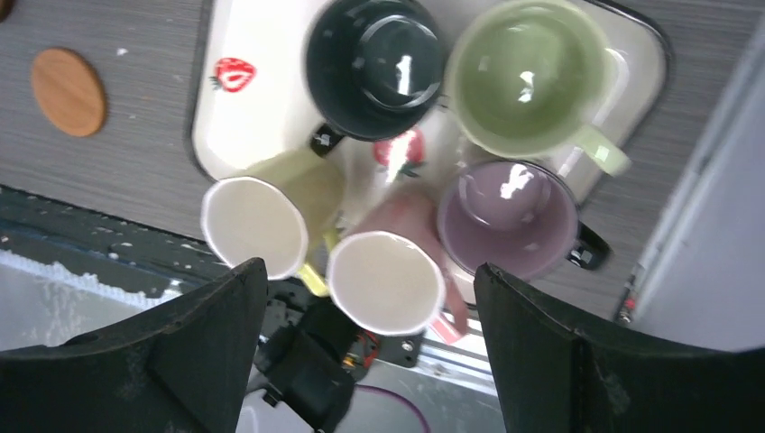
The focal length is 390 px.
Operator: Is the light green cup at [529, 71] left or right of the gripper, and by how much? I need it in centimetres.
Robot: Right by 11.6 centimeters.
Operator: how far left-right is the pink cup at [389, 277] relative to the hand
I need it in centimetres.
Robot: Right by 1.1 centimeters.
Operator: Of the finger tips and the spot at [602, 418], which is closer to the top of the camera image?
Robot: The finger tips.
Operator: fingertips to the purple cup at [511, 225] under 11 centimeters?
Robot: No.
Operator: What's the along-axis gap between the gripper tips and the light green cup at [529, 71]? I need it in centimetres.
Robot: 18.7 centimeters.
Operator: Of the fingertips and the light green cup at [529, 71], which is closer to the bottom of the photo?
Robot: The fingertips.
